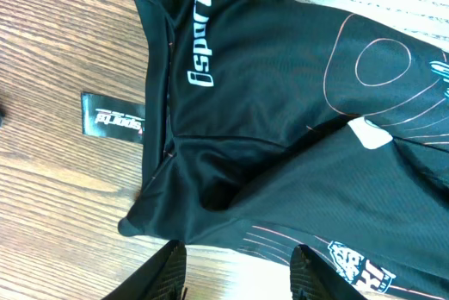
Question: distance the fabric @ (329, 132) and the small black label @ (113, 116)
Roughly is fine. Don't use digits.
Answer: six inches

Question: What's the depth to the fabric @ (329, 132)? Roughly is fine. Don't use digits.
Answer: seven inches

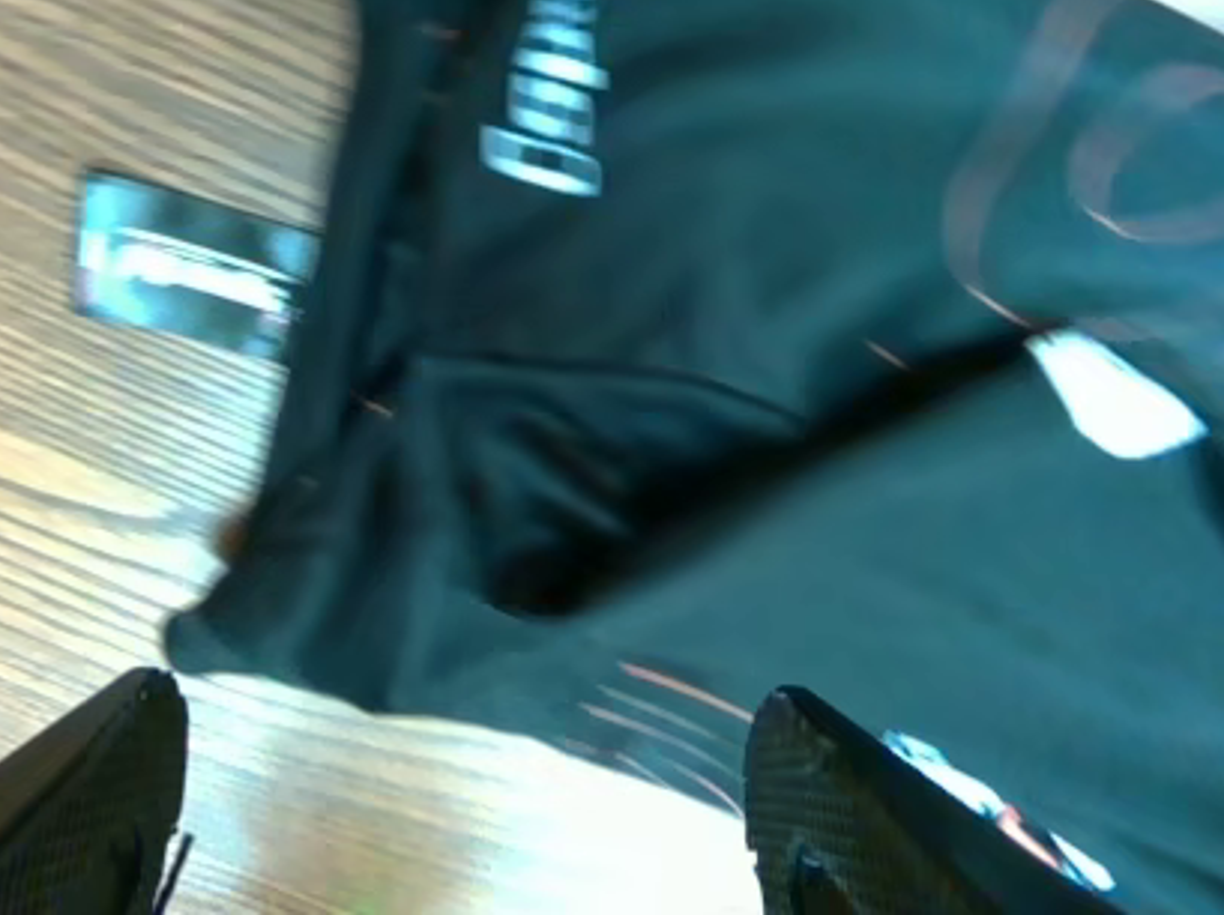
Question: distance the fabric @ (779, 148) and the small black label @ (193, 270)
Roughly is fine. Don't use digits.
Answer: four inches

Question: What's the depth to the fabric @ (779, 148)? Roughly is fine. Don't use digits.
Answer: six inches

